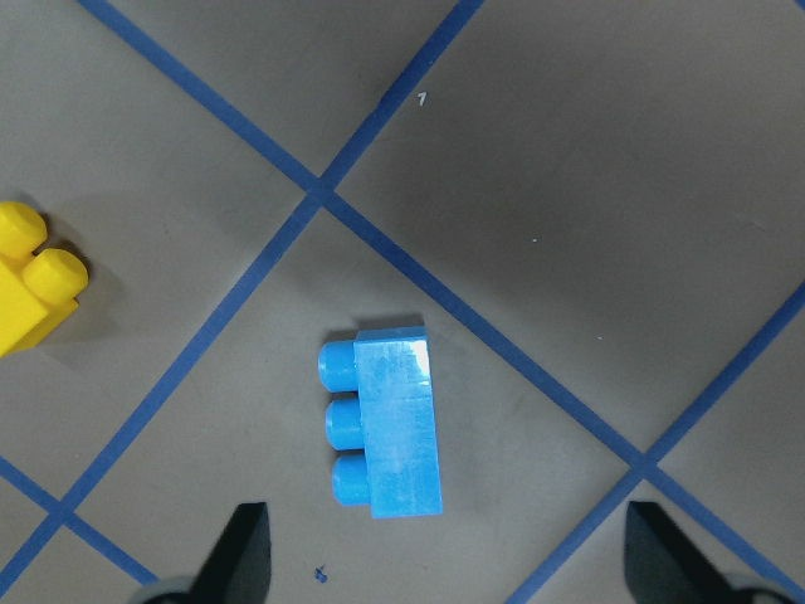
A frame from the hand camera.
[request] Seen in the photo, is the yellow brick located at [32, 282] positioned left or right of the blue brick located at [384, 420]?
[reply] left
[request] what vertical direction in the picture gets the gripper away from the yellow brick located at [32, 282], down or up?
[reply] down
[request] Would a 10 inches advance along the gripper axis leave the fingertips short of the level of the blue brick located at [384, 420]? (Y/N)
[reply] N
